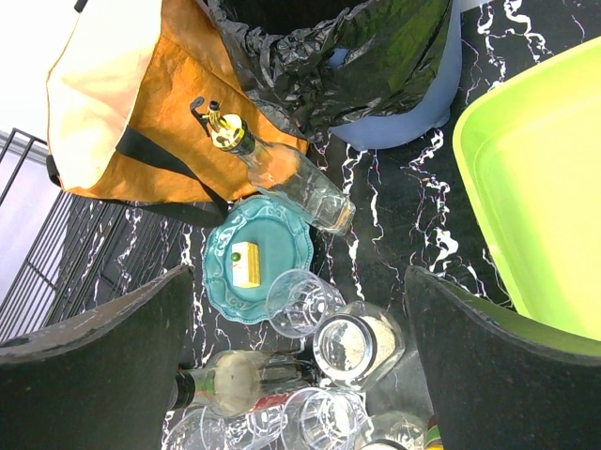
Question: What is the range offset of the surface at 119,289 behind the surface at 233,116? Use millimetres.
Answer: 403

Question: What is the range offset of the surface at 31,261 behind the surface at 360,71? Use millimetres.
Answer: 505

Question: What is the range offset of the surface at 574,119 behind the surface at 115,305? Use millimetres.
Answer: 334

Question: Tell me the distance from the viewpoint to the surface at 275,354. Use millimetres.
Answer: 435

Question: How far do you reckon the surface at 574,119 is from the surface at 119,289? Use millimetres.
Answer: 796

